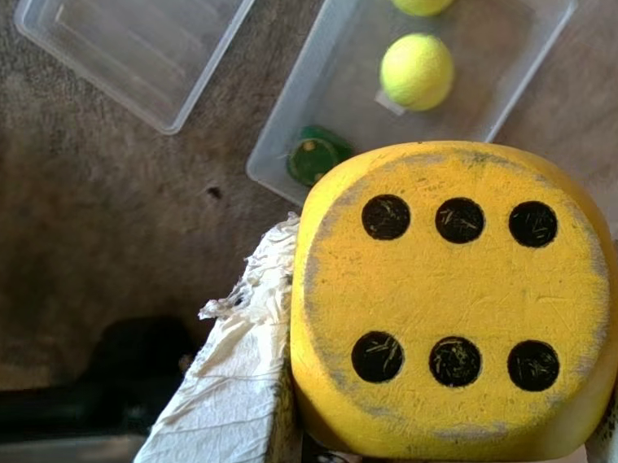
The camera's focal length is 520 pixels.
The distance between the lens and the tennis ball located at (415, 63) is 458 millimetres.
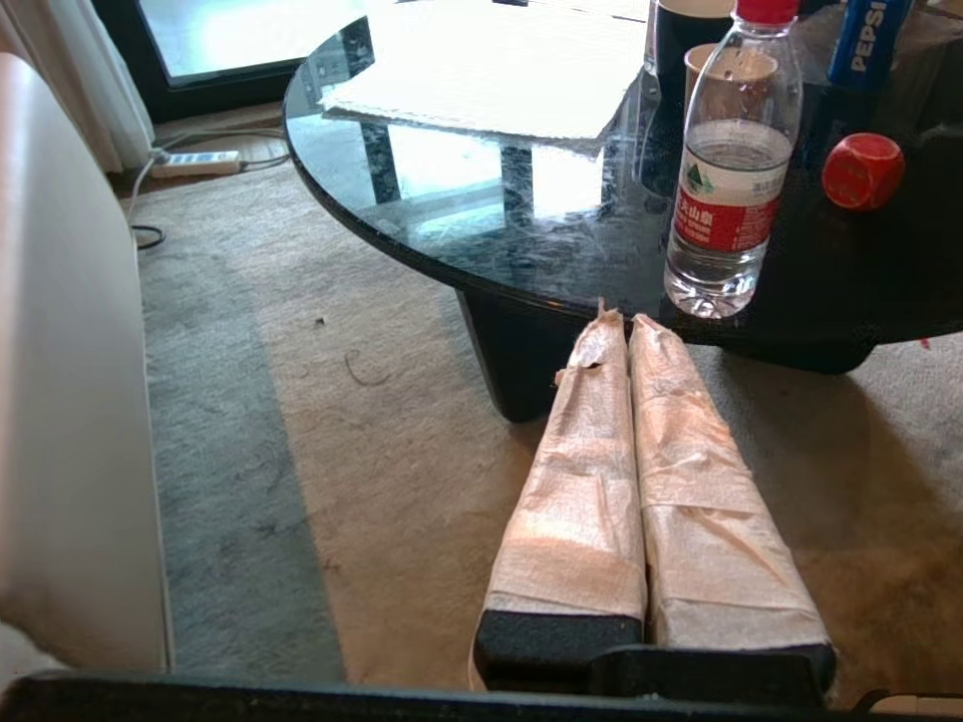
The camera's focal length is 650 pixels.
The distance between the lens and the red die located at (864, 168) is 538 millimetres.
